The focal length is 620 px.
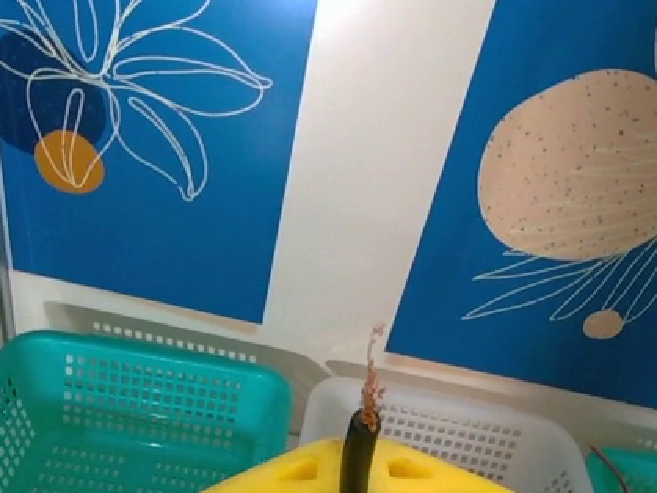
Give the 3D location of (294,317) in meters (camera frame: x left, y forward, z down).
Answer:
(0.033, 0.604, 0.069)

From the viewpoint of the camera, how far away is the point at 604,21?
42.7cm

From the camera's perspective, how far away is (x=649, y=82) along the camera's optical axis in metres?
0.445

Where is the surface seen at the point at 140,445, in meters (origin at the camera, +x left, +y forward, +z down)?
(0.185, 0.610, 0.195)

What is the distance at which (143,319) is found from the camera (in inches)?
24.70

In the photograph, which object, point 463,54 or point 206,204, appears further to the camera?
point 206,204

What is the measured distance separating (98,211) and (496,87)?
14.21 inches

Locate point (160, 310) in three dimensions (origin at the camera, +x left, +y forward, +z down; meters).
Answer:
(0.167, 0.618, 0.063)

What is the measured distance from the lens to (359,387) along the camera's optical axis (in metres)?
0.604

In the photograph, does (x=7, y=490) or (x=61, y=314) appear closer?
(x=7, y=490)

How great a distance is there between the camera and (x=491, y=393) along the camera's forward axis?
2.058ft

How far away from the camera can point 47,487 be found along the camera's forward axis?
560mm

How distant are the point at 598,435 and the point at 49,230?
1.937 ft

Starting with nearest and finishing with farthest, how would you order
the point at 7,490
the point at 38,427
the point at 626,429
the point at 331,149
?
the point at 331,149
the point at 7,490
the point at 38,427
the point at 626,429

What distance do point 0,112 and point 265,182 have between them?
228 millimetres

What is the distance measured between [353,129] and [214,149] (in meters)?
0.118

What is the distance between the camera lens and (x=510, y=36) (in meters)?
0.440

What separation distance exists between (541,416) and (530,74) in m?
0.339

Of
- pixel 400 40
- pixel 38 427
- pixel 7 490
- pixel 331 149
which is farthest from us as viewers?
pixel 38 427

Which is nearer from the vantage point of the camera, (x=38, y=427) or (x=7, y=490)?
(x=7, y=490)

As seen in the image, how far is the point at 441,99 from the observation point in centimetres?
47.1

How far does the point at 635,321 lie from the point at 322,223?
30.3 centimetres

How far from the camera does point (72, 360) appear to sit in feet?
1.918
